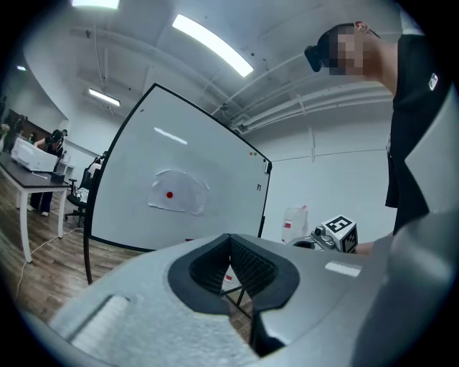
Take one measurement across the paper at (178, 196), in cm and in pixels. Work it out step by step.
Physical span ≈ 22.8 cm
Edge pixels: (175, 211), (185, 172)
Span in pixels = sqrt((185 - 175)^2 + (211 - 172)^2) = 40 px
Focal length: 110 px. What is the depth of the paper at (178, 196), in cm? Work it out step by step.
Distance from the camera = focal length * physical span / span in pixels = 110 * 22.8 / 40 = 62.7 cm
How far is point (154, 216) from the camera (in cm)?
48.7
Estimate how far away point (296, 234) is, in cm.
114.8
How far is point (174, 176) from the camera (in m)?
0.558
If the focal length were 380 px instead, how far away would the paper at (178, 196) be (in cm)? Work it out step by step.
Distance from the camera = focal length * physical span / span in pixels = 380 * 22.8 / 40 = 216.6 cm
